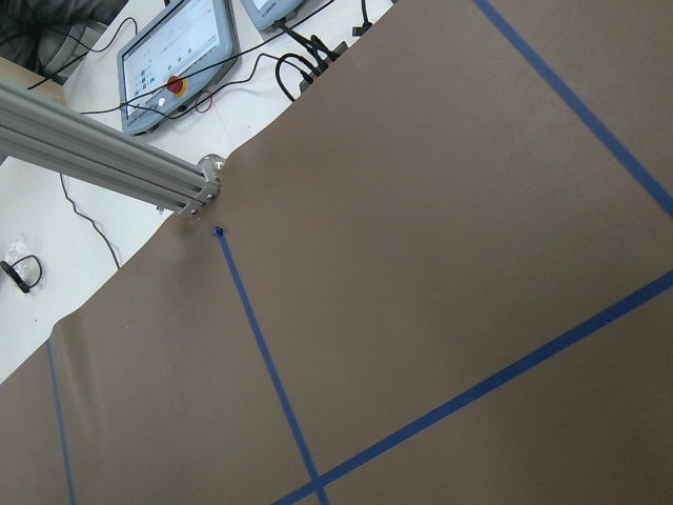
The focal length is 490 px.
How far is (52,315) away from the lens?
1.01 m

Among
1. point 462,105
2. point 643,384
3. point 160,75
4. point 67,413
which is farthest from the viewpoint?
point 160,75

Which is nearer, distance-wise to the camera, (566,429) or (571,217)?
(566,429)

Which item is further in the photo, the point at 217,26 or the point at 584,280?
the point at 217,26

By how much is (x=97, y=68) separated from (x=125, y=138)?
74.8 cm

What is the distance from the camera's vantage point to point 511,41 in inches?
18.38

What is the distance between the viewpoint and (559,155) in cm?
42.2

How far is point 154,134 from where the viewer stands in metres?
0.94

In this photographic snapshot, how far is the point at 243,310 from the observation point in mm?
584

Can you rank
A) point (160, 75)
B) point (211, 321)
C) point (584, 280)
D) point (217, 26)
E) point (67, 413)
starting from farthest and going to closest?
point (160, 75), point (217, 26), point (67, 413), point (211, 321), point (584, 280)

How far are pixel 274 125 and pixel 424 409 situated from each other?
1.256 ft

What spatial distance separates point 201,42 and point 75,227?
48.1 cm

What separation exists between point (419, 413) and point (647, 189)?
266 millimetres

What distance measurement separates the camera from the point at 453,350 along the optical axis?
43.8cm

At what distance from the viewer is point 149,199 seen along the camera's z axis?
0.60 metres

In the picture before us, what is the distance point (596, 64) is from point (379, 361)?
330 millimetres

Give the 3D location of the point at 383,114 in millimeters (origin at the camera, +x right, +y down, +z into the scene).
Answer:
(50, -149, 530)

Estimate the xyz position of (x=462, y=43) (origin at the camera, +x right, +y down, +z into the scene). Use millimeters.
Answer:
(127, -211, 495)

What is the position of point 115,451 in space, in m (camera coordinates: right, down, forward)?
(-0.302, 0.272, 0.658)

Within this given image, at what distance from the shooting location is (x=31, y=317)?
105.6cm

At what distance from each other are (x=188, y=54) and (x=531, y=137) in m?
0.67

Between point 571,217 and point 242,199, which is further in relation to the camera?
point 242,199

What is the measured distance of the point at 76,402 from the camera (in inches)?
28.61
